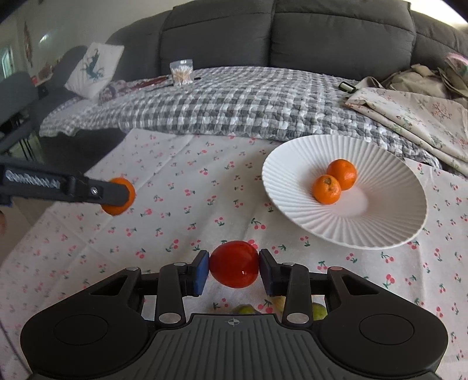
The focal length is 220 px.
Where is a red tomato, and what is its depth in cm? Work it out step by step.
Position in the image: (234, 260)
Endpoints: (234, 241), (234, 288)
Size in pixels = 288 - 241 = 47 px
True size ≈ 2.9 cm
Distance = focal length × true size / size in pixels = 220 × 2.9 / 47 = 13.6 cm
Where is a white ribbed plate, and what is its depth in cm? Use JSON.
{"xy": [382, 211], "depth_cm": 22.3}
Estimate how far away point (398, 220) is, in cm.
19.5
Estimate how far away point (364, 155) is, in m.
0.29
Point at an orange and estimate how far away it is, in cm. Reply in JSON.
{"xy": [342, 169], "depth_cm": 25.1}
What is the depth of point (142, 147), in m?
0.44
